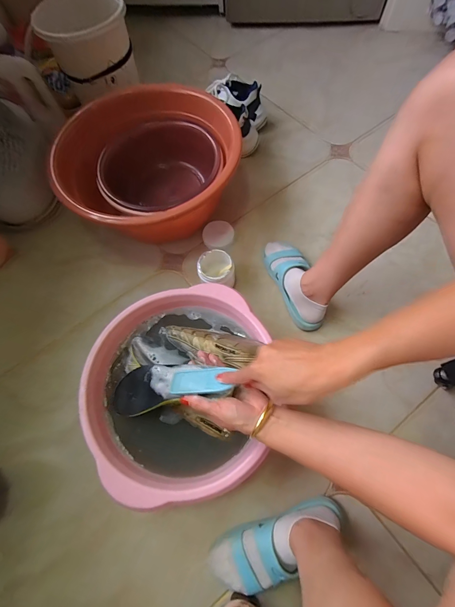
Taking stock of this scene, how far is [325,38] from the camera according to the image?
111.9 centimetres

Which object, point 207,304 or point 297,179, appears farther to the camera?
point 297,179

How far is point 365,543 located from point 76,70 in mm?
1309

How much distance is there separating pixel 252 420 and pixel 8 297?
0.759 meters

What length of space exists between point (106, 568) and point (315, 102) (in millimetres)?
1368

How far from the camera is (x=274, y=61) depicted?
3.520 ft

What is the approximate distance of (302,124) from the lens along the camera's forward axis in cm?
95.8

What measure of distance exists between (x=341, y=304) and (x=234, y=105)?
0.649 metres

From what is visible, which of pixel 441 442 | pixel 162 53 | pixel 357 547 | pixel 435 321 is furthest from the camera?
pixel 162 53

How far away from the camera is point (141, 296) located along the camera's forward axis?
2.533ft

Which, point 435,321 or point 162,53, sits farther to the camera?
point 162,53

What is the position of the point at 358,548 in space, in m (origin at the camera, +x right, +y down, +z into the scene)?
(0.226, 0.424, 0.507)

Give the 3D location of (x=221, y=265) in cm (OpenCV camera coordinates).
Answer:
(-1.6, -9.5, 73.2)

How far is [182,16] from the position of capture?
3.957 feet

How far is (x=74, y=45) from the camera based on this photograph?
776mm

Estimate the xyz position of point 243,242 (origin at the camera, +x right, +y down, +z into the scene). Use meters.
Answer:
(0.042, -0.161, 0.777)

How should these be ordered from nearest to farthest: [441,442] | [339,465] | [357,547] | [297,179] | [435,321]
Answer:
[435,321] → [339,465] → [357,547] → [441,442] → [297,179]

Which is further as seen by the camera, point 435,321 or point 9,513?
point 9,513

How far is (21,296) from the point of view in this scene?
792 millimetres

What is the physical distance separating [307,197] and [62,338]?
76.2 cm

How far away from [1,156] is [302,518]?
0.941 metres

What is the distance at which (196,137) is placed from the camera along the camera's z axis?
2.664ft

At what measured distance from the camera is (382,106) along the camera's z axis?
38.00 inches
